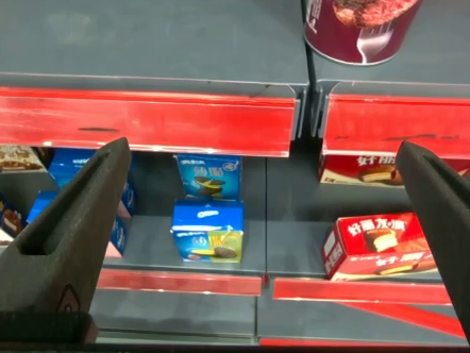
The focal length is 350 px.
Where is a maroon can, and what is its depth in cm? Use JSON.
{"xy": [364, 5], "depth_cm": 18.4}
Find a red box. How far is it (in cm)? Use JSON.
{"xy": [375, 247], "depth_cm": 44.6}
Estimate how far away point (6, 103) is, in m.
0.221
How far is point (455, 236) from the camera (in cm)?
9.1
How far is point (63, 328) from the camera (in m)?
0.060
